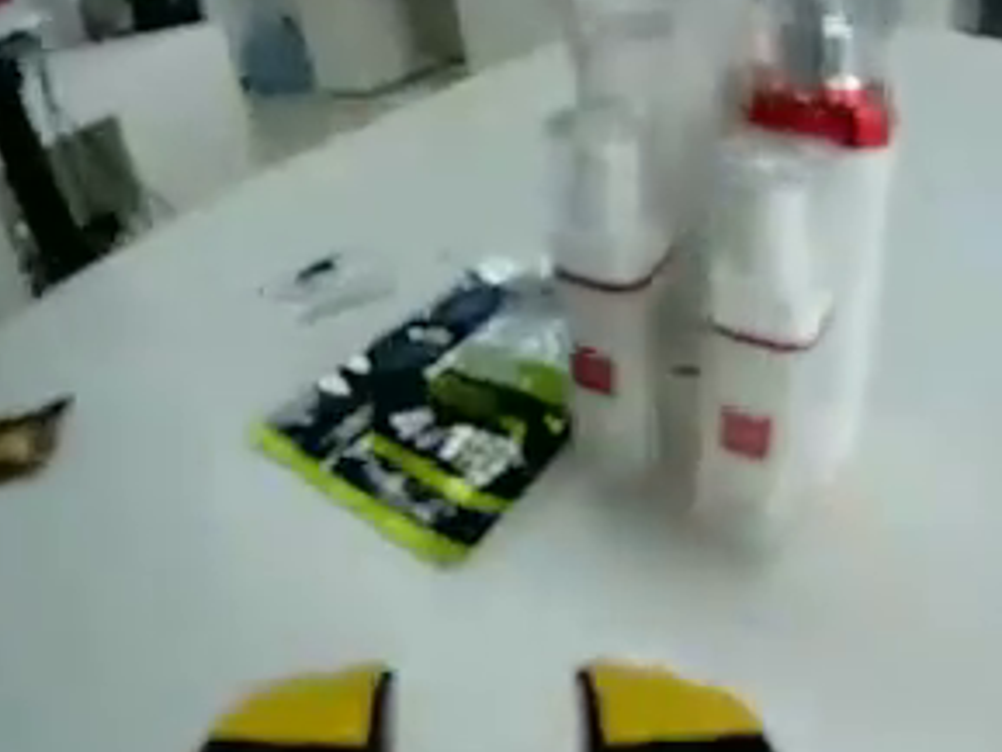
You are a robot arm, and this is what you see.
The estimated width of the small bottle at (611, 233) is 2.7 cm.
